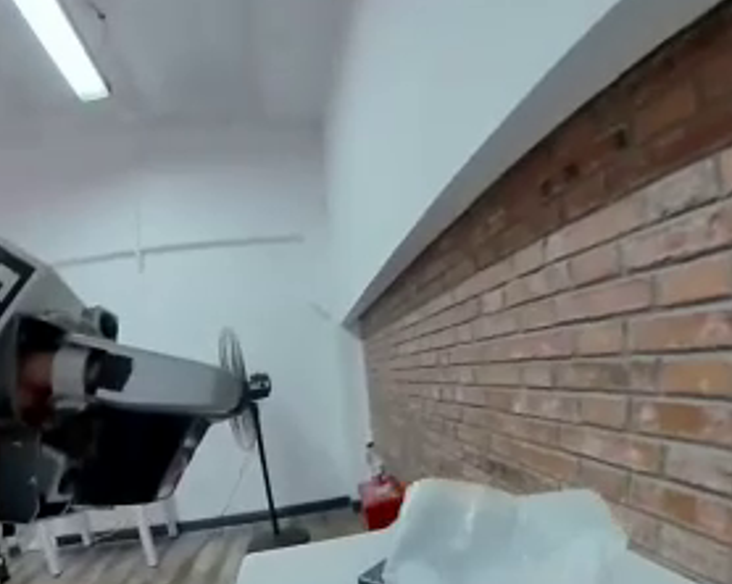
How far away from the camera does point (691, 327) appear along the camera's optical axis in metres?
0.39

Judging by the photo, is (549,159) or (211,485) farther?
(211,485)

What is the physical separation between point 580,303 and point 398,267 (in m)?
0.92

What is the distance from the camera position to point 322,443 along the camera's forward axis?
2.82 metres

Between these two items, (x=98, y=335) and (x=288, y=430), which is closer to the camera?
(x=98, y=335)

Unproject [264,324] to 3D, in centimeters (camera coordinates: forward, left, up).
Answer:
(295.6, 75.1, -22.6)

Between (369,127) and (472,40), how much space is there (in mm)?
910

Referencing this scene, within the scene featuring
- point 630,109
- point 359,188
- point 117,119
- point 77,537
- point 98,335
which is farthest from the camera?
point 117,119

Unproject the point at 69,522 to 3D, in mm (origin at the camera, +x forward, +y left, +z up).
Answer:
(2391, 2362, -1566)

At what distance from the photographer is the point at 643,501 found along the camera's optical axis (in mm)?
422

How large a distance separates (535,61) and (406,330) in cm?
128.8

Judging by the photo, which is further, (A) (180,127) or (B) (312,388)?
(A) (180,127)

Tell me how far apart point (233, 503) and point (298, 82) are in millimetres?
3117

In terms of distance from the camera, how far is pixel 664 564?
0.36 metres

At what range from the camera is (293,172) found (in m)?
3.21

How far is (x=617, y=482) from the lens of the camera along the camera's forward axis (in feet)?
1.57

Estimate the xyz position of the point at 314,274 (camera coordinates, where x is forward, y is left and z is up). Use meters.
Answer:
(3.078, 0.386, 0.133)

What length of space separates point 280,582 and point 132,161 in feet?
11.21

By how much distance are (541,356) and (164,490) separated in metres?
0.68

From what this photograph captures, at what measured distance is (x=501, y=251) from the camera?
2.909 ft

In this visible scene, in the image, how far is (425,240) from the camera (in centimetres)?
120.4

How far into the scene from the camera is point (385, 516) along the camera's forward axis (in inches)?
56.55

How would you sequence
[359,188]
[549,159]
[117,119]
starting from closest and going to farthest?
[549,159] < [359,188] < [117,119]
